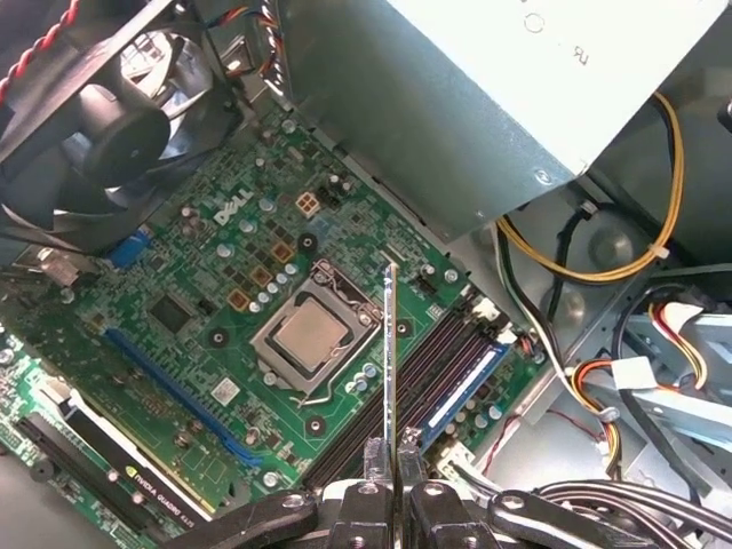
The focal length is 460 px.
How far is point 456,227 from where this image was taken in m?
0.247

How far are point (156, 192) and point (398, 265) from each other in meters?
0.137

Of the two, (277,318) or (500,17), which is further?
(277,318)

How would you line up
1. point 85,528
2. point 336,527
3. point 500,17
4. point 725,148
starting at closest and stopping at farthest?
point 336,527
point 500,17
point 725,148
point 85,528

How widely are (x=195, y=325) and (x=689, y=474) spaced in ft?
0.860

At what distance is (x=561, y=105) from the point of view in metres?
0.135

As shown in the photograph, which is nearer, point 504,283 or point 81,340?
point 81,340

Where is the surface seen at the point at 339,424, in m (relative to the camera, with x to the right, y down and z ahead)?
(-0.015, 0.084, 0.264)

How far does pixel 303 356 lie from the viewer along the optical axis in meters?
0.259

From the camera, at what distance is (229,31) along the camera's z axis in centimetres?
22.0

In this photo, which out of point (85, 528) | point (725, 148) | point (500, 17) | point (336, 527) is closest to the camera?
point (336, 527)

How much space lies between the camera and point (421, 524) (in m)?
0.091

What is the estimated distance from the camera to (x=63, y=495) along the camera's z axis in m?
0.247

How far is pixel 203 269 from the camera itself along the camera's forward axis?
0.262 metres

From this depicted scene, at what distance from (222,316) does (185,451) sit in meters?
0.080

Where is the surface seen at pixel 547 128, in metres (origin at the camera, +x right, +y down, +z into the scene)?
(0.054, -0.045, 0.134)

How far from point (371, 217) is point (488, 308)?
0.087m

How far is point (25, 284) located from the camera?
0.219m

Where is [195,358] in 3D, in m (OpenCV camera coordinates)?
(-0.097, 0.045, 0.259)

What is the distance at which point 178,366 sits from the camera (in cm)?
25.8

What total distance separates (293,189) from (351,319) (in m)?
0.085

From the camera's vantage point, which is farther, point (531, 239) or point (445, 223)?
point (531, 239)

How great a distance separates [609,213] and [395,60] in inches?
8.18
